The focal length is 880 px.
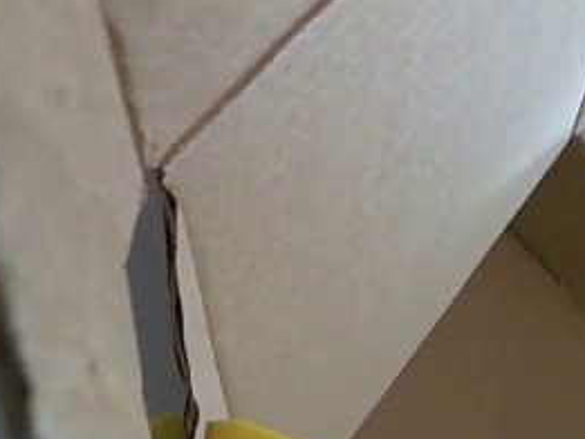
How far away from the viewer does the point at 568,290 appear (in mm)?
319

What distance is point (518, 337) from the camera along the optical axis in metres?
0.309

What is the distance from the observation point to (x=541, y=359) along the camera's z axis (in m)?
0.313

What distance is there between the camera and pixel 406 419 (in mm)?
284

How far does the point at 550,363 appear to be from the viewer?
31.4 centimetres

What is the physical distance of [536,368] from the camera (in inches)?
12.26

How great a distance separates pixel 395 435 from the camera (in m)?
0.281

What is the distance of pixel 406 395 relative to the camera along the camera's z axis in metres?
0.285

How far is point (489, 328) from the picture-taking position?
0.303 meters
